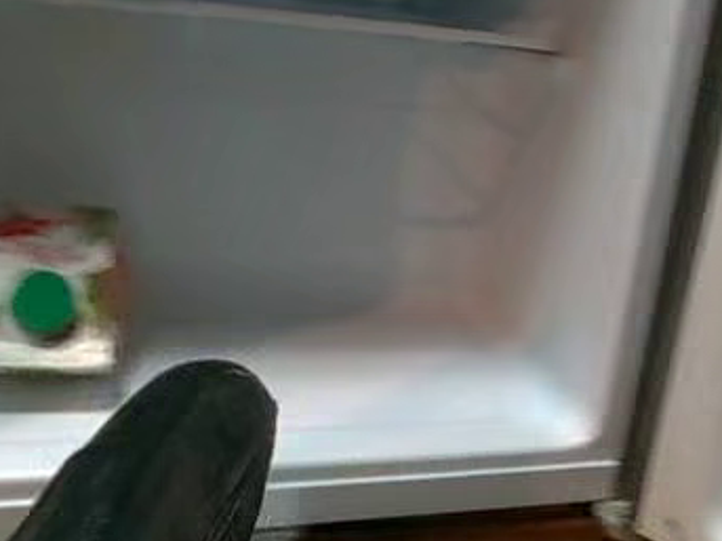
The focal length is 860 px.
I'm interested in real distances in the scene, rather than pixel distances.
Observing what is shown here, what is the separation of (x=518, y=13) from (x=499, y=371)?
0.22 metres

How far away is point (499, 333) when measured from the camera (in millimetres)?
531

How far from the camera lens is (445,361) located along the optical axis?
1.712 ft

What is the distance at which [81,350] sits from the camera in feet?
1.41

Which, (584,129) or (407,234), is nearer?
(584,129)

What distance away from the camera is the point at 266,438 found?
0.10 metres

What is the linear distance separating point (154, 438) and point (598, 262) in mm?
371

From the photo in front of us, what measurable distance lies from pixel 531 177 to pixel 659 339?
0.503 feet

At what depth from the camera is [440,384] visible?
1.622 feet

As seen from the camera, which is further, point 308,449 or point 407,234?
point 407,234

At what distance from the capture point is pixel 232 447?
86mm

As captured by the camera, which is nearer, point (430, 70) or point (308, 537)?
point (308, 537)

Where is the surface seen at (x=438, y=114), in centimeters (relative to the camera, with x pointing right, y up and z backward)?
(5.1, 9.9, -55.3)

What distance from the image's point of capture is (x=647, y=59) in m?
0.39

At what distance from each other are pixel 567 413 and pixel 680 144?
0.16 metres

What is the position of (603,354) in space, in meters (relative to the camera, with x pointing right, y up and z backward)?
(0.121, -0.042, -0.415)

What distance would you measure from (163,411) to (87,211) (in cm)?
43.2

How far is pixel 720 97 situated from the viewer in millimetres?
341

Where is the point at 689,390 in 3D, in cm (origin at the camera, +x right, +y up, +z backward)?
(13.9, -5.1, -34.7)

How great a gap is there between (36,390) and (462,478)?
215 millimetres

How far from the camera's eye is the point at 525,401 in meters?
0.48
